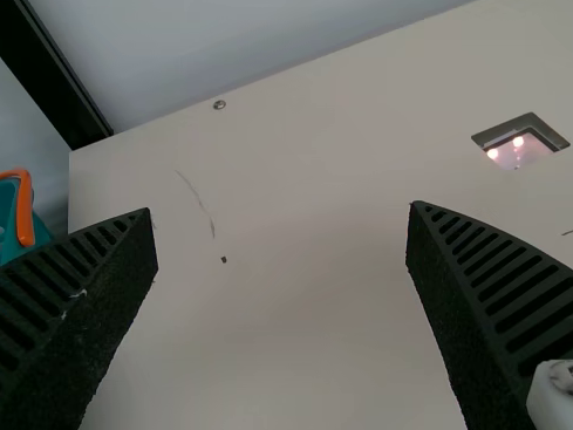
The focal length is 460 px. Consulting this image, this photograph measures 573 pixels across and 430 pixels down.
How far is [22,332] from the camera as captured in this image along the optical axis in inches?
3.40

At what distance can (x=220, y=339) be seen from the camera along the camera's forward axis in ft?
1.06

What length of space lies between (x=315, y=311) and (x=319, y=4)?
0.39 m

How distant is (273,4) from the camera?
1.730 feet

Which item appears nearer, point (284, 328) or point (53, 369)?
point (53, 369)

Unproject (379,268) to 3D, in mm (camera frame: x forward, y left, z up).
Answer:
(333, -68, -40)

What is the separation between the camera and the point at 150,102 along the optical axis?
1.845ft

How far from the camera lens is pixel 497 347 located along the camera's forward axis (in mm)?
79

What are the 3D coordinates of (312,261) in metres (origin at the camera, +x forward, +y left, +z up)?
(0.350, -0.020, -0.036)

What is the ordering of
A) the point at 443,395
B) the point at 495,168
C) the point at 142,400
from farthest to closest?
the point at 495,168, the point at 142,400, the point at 443,395

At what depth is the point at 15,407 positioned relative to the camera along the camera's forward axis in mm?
77

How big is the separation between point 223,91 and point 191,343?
352 millimetres

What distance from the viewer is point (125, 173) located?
0.47 m

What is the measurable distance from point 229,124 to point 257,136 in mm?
42

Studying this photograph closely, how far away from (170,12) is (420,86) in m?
0.28

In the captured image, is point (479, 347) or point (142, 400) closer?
point (479, 347)

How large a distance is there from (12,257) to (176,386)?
151 mm

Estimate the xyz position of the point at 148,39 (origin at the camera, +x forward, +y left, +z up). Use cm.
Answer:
(51.3, 15.2, 19.4)

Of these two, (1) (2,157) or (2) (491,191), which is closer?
(2) (491,191)

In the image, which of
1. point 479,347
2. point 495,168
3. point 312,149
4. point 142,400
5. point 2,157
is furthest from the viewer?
point 2,157

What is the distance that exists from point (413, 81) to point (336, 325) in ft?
0.93

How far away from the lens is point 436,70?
471mm

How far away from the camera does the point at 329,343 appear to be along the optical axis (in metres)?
0.30
